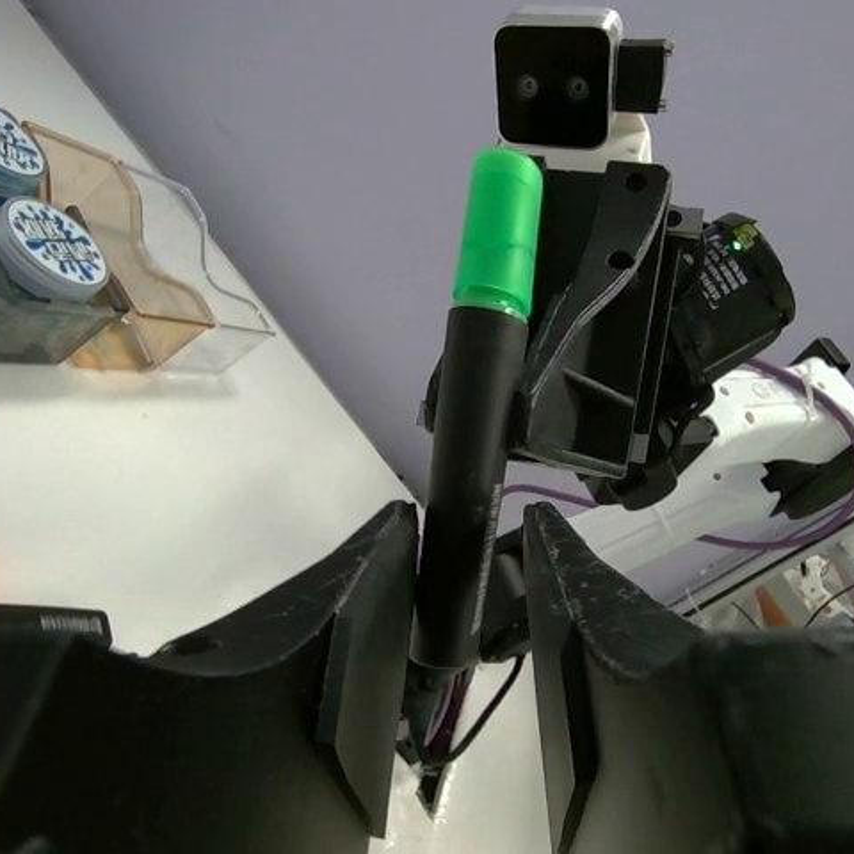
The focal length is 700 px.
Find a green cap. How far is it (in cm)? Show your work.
Position in the image: (504, 200)
Edge pixels: (491, 309), (513, 152)
Size in pixels = sqrt((513 - 491)**2 + (309 - 152)**2) = 159 px
Real size ~ 3.4 cm
Depth = focal length * real size / size in pixels = 700 * 3.4 / 159 = 15.0 cm
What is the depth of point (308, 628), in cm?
8.0
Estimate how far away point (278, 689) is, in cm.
6.2
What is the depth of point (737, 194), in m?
0.72
